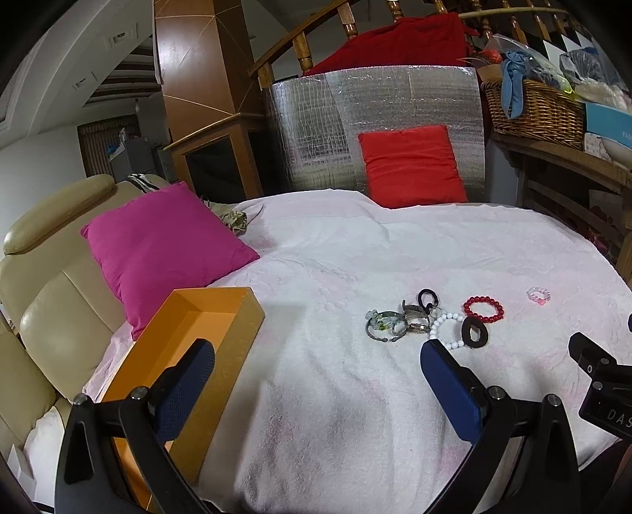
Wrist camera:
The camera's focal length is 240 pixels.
Q1. Which one's nearer, the point at (474, 159) or the point at (244, 446)?
A1. point at (244, 446)

Q2. Estimate how far from the lens the silver foil panel @ (395, 111) is. Give it in centimetres. Round it. Digits only.
A2. 86

Q3. Report the depth value at the point at (194, 432). Give it in centimetres. Round it. Digits only.
A3. 21

Q4. Which one is more in the foreground, the point at (110, 305) or the point at (128, 145)?
A4. point at (110, 305)

Q5. Is the point at (250, 280) less than 100 centimeters out from the lens?
A5. Yep

Q6. What's the range from the camera to the point at (155, 228) in centimetres? Round it. Digits only.
A6. 49

